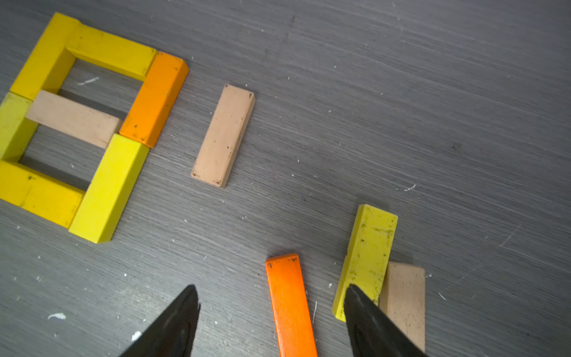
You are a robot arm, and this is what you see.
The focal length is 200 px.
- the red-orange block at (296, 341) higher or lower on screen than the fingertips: lower
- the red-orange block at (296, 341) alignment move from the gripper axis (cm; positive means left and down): [-1.5, 8.8]
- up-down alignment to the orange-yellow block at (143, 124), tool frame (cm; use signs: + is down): -4.7
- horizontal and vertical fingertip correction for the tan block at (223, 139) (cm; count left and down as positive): [5.0, -3.7]
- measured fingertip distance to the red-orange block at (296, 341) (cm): 9.3
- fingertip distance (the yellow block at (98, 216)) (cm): 17.8
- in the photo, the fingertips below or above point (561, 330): above
